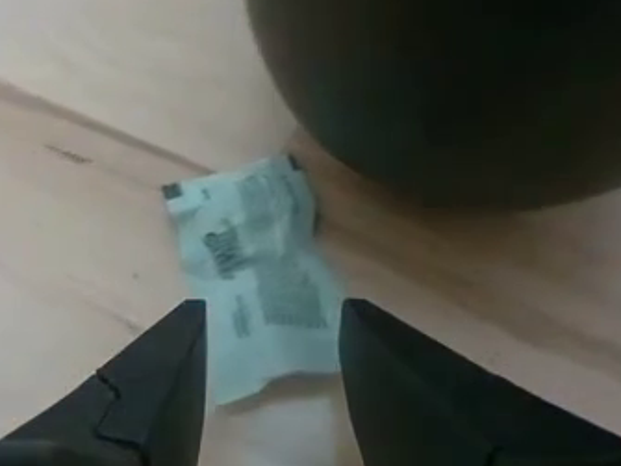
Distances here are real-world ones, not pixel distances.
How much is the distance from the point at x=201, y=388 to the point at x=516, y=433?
1.8 inches

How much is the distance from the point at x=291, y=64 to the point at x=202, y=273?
2.1 inches

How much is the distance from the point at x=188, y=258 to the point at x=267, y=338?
1.1 inches

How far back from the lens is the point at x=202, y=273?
5.5 inches

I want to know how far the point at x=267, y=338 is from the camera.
5.2 inches

